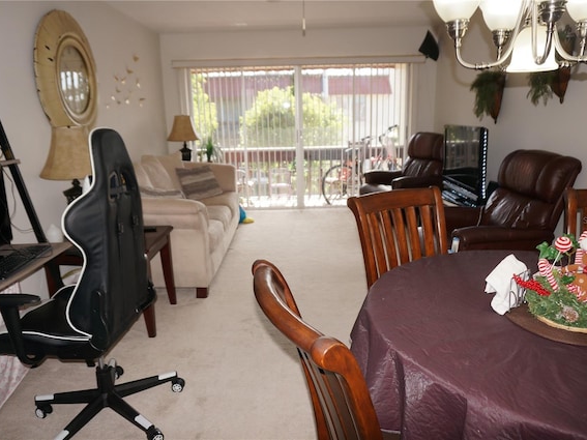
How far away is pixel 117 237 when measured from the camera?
1.68 m

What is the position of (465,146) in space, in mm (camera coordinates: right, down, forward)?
(1559, -667, 4032)

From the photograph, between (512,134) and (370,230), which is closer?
(370,230)

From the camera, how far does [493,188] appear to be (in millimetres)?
3878

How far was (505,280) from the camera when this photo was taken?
129 centimetres

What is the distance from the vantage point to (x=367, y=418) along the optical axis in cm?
83

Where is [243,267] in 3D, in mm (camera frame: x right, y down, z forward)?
(-450, 430, 3995)

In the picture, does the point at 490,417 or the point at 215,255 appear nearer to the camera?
the point at 490,417

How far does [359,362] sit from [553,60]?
1.39 m

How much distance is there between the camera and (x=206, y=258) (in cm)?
326

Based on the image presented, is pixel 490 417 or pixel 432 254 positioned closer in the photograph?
pixel 490 417

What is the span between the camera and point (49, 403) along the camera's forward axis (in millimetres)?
2019

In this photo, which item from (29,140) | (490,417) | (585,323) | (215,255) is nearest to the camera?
(490,417)

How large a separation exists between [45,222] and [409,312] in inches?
106

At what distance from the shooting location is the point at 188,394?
2.19m

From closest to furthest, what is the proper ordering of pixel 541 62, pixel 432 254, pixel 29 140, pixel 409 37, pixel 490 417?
pixel 490 417, pixel 541 62, pixel 432 254, pixel 29 140, pixel 409 37

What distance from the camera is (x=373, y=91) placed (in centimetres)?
607

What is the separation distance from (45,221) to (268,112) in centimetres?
366

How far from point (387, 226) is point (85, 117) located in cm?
281

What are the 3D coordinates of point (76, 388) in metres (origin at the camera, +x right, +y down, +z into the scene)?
(-1.12, 0.87, 2.27)

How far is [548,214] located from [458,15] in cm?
179

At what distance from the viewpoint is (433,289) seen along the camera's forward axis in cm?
147

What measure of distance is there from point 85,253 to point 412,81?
5.35 m
